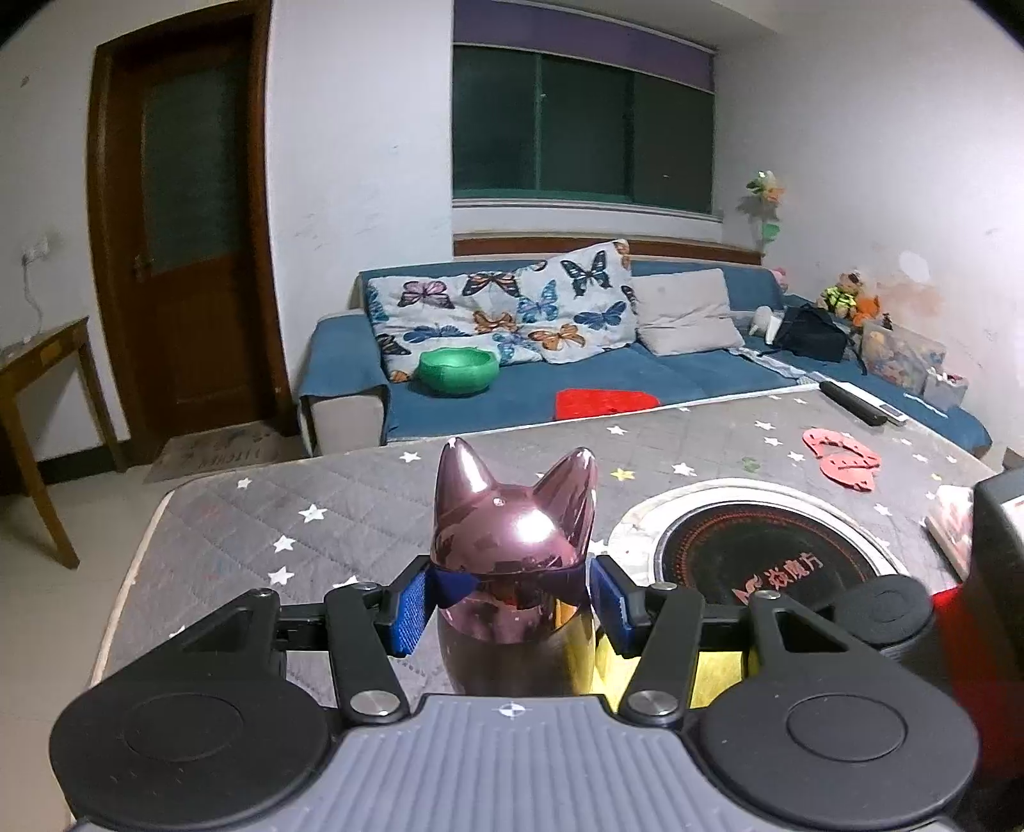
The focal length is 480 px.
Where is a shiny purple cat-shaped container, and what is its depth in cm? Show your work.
Location: (520, 633)
Opposite edges: (435, 566), (584, 569)
Span in pixels = √((584 − 435)² + (569 − 566)²) = 149 px
Physical span ≈ 4.3 cm
Depth = focal length × physical span / span in pixels = 480 × 4.3 / 149 = 13.9 cm
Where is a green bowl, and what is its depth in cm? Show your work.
Location: (453, 371)
Opposite edges: (416, 371), (498, 371)
Span in pixels = 498 − 416 = 82 px
Physical span ≈ 25.5 cm
Depth = focal length × physical span / span in pixels = 480 × 25.5 / 82 = 149.3 cm
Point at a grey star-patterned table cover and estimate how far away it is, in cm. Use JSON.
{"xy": [307, 527], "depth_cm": 42.1}
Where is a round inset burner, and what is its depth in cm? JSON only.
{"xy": [730, 538], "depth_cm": 41.4}
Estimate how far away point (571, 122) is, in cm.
231.7
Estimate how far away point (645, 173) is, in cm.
256.5
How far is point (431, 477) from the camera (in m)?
0.50
